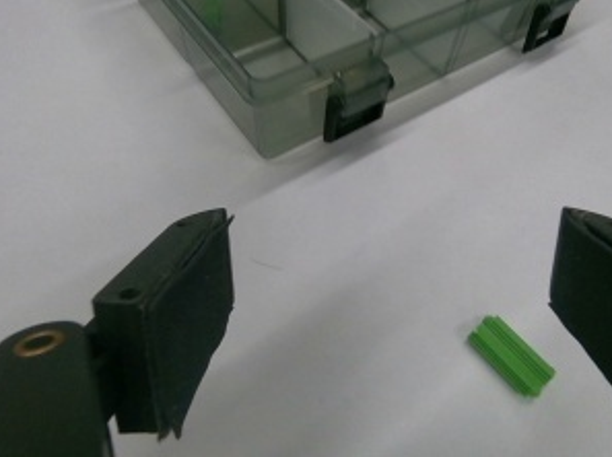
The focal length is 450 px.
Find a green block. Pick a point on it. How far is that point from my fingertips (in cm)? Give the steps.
Where the fingertips would meet: at (384, 239), depth ≈ 11.4 cm
Green block: at (501, 348), depth ≈ 13.9 cm
Forward = object depth − fingertip depth = 13.9 − 11.4 = 2.5 cm
Right of the fingertips ≈ 3.9 cm
Down from the fingertips ≈ 3.6 cm
Distance = √(forward² + right² + down²) = √(2.5² + 3.9² + 3.6²) = 5.9 cm
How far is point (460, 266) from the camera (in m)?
0.16
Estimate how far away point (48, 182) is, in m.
0.16
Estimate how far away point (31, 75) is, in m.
0.19
